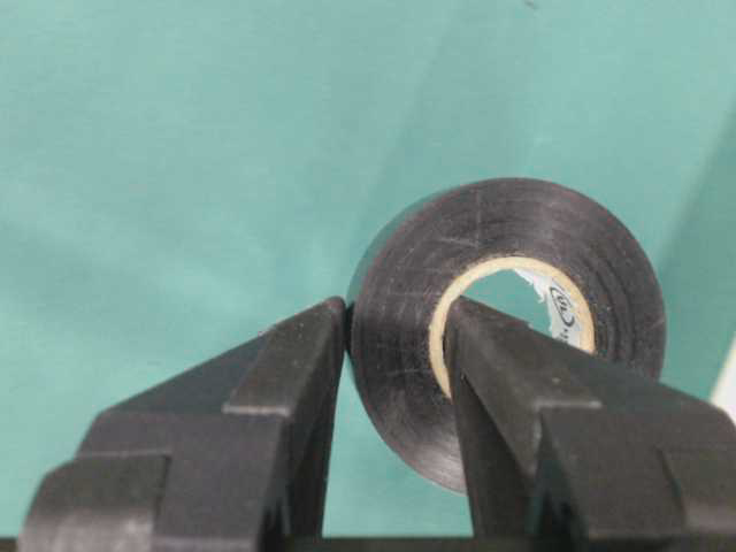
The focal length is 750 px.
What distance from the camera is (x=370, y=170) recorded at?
0.770 ft

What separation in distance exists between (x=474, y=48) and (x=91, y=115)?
4.71 inches

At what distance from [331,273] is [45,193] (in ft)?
0.28

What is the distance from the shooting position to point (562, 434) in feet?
0.26

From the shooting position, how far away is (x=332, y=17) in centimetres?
23.0

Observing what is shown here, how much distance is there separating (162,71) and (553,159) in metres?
0.13

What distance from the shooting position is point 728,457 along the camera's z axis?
0.254ft

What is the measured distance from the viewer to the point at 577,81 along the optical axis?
0.810 feet

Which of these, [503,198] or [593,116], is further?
[593,116]

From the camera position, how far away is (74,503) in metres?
0.08

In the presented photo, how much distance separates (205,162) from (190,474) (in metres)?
0.16

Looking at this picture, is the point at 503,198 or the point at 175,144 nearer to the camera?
the point at 503,198

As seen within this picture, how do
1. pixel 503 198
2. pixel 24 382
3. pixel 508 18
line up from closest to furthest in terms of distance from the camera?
pixel 503 198 < pixel 24 382 < pixel 508 18

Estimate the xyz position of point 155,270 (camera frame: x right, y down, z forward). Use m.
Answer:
(-0.062, -0.005, 0.222)

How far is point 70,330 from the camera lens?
0.22m

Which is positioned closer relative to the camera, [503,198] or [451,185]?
[503,198]

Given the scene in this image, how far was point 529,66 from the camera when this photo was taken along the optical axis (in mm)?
243

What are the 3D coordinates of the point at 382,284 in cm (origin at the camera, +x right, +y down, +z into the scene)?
(0.4, -0.1, 15.6)

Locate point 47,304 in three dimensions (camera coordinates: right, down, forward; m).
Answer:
(-0.092, 0.005, 0.216)

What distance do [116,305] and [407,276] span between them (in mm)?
104

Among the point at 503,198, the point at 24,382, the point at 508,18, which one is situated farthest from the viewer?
the point at 508,18

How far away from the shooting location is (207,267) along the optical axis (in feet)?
0.74

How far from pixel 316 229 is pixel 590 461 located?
0.16 metres
